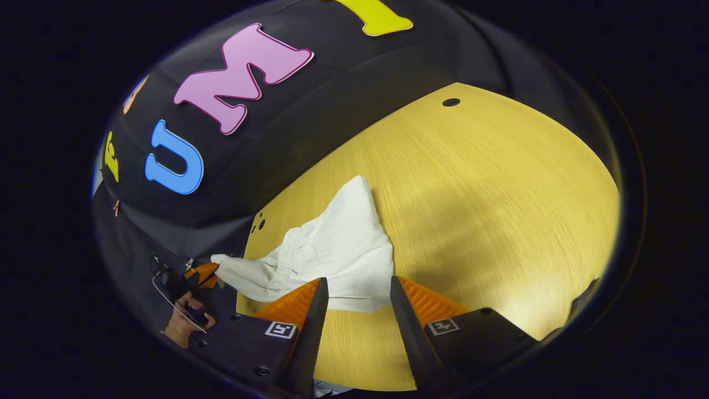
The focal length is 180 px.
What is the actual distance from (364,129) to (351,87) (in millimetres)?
199

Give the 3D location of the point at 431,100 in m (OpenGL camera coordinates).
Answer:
(0.258, 0.401, -0.467)

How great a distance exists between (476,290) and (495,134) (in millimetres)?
319

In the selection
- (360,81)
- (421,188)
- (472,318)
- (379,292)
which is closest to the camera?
(472,318)

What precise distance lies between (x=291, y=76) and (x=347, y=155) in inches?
13.79

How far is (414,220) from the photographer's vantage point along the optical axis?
0.279 m

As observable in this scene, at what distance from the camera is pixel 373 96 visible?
477mm

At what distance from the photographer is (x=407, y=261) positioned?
243 millimetres

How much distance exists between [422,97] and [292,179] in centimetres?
63.7

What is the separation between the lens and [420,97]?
50.8cm

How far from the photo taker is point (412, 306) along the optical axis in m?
0.094

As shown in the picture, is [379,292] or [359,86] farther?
[359,86]

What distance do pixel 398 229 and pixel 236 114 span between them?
1.843ft

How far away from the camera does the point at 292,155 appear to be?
0.607 meters

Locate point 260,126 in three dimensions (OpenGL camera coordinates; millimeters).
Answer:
(-301, 276, -451)

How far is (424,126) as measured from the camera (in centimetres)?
40.9

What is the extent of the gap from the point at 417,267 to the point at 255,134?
23.52 inches

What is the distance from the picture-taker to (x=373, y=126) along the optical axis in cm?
58.8

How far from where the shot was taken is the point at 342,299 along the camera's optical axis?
25.7 cm

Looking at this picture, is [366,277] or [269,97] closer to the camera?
[366,277]

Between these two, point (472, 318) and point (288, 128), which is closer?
point (472, 318)

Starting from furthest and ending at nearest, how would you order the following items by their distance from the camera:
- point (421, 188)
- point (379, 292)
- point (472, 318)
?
point (421, 188)
point (379, 292)
point (472, 318)

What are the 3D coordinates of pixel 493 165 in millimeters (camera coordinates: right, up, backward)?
(230, 72, -223)
